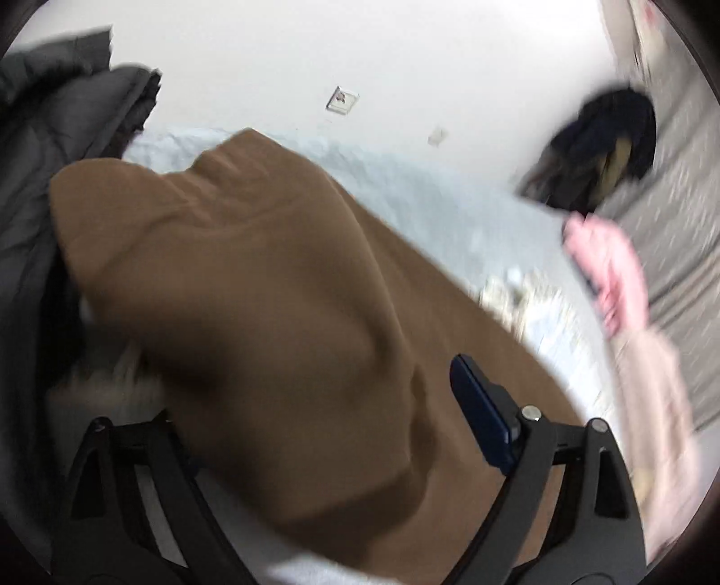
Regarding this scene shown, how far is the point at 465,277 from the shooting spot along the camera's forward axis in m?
0.169

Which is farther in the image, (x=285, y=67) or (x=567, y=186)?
(x=567, y=186)

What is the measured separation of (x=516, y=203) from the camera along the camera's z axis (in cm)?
36.4

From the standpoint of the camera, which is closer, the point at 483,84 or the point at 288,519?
the point at 288,519

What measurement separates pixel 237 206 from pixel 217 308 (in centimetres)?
5.4

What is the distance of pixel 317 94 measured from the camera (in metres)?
0.702

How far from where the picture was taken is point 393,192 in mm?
179

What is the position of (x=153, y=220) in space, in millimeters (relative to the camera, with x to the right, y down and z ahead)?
(-80, -28, 90)

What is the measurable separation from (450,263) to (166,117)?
893mm

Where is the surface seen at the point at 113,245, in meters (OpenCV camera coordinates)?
(-0.090, -0.017, 0.076)

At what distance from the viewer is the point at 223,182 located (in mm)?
118

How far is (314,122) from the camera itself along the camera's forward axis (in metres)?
0.792

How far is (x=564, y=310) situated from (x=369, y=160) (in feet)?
0.904

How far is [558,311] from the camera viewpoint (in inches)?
9.46

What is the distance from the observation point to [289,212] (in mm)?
120

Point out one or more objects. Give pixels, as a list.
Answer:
- dark padded jacket (50, 180)

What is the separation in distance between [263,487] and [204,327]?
0.183ft

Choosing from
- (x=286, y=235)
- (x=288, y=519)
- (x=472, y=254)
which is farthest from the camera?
(x=472, y=254)
